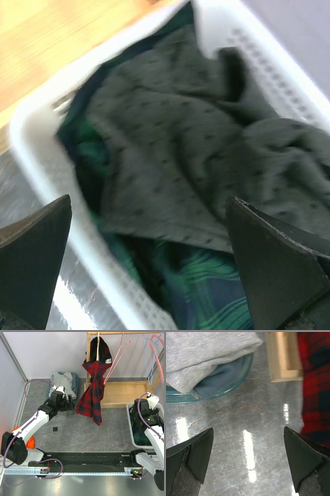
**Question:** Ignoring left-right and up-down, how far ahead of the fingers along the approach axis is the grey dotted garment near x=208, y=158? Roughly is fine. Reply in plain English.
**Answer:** Only counting the approach direction, the grey dotted garment near x=208, y=158 is forward of the fingertip plane by 6 cm.

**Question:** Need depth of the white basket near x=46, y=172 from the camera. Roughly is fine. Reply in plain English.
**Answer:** The depth at the white basket near x=46, y=172 is 24 cm.

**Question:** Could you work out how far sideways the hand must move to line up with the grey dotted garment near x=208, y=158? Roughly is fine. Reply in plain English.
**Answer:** To be in line with the grey dotted garment near x=208, y=158, the fingertips should slide 5 cm to the right.

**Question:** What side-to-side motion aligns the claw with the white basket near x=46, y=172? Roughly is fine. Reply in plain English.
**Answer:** The sideways correction needed to align the end effector with the white basket near x=46, y=172 is 9 cm to the left.

